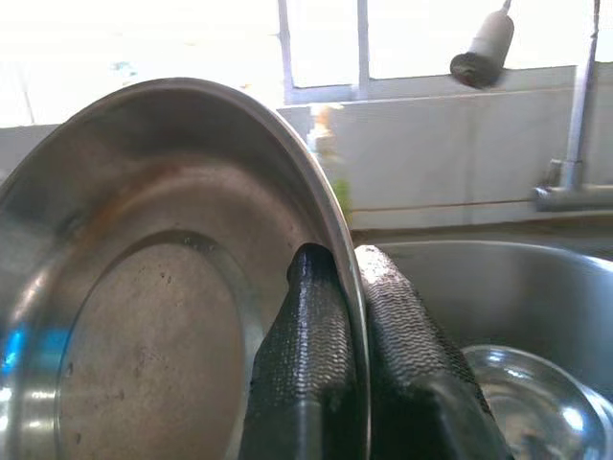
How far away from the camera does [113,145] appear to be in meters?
0.157

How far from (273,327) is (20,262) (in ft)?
0.518

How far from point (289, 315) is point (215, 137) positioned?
0.290 feet

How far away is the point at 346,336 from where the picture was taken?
64 mm

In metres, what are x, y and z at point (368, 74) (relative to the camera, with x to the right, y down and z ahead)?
(0.095, -0.236, 0.604)

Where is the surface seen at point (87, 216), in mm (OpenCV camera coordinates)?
(-100, -4, 176)

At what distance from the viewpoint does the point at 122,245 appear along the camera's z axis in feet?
0.562

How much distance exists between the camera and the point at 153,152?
15.8 cm

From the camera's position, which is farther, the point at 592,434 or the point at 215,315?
the point at 592,434

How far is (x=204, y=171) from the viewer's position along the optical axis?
0.153 metres

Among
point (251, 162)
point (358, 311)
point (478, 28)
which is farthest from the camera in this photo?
point (478, 28)

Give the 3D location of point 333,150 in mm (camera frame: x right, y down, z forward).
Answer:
(35, -99, 515)

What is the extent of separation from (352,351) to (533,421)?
474 mm

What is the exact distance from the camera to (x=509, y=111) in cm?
54.8

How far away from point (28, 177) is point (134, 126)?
54 millimetres

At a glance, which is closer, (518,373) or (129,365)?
(129,365)

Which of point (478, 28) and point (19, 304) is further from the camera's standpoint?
point (478, 28)

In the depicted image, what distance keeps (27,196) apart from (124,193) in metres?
0.038

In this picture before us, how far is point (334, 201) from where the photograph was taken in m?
0.082

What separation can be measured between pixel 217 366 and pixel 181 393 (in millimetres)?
18

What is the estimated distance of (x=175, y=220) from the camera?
160 mm

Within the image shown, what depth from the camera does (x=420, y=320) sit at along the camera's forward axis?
0.219 ft

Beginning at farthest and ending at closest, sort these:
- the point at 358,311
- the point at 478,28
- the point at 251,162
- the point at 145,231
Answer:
the point at 478,28 > the point at 145,231 > the point at 251,162 > the point at 358,311
